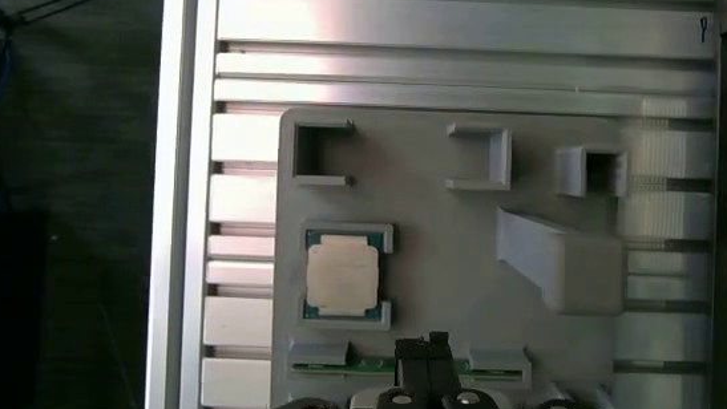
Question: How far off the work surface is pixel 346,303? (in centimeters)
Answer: ~2.1 cm

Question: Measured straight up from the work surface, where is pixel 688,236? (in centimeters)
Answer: ~0.0 cm

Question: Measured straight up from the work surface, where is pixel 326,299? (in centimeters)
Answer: ~2.2 cm

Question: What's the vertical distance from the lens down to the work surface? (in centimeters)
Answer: ~34.5 cm

